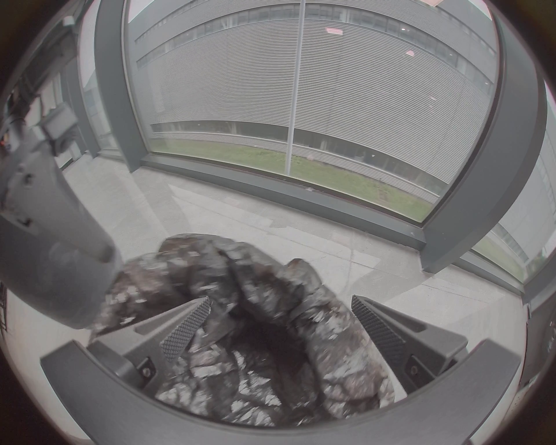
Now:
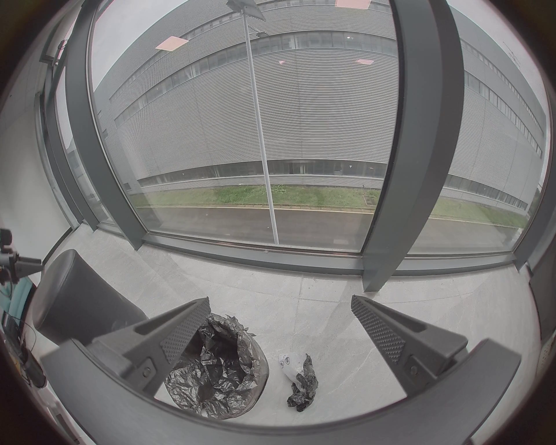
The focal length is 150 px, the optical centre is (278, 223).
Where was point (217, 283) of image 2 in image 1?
[230, 218]
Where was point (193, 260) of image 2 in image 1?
[200, 187]
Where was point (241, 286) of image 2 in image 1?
[267, 229]
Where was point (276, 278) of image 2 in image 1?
[318, 228]
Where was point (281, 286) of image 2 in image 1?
[326, 240]
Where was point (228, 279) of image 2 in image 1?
[248, 216]
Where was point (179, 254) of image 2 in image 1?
[182, 178]
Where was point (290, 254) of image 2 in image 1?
[341, 201]
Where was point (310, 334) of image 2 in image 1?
hidden
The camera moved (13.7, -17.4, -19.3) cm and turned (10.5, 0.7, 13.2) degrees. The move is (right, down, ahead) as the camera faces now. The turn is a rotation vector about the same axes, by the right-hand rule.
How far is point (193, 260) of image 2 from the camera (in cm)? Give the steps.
Match in image 1: (200, 187)
Lens distortion: too large to triangulate
Estimated depth ~ 75.1 cm
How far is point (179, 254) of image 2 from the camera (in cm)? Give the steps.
Match in image 1: (182, 178)
Lens distortion: too large to triangulate
Estimated depth ~ 79.5 cm
